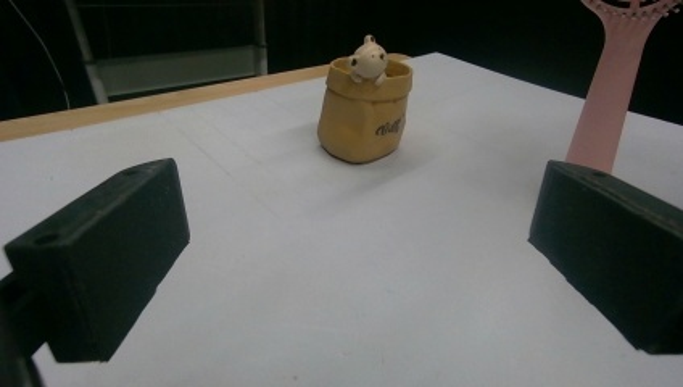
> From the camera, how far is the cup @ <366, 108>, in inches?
11.5
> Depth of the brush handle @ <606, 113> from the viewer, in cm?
23.6
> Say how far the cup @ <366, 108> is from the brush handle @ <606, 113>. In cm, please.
17.0
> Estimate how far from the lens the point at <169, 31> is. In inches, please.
60.4
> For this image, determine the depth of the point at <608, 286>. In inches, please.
2.7
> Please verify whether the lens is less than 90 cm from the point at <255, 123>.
Yes
